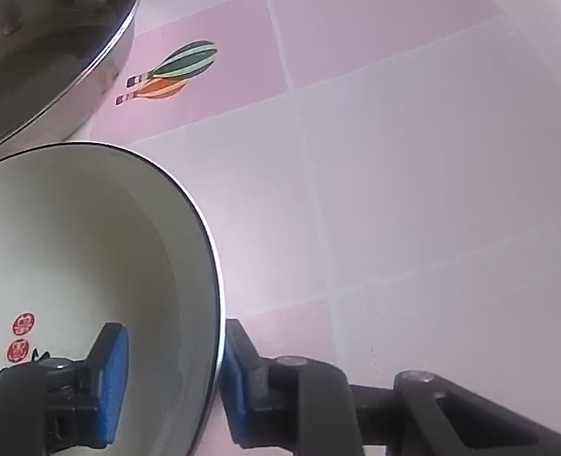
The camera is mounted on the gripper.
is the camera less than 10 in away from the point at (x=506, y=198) Yep.
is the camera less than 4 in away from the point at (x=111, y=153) Nope.
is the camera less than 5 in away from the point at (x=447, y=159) Nope.
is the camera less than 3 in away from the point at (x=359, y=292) Nope.
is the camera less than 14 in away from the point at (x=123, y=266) Yep.
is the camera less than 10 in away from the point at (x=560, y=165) Yep.
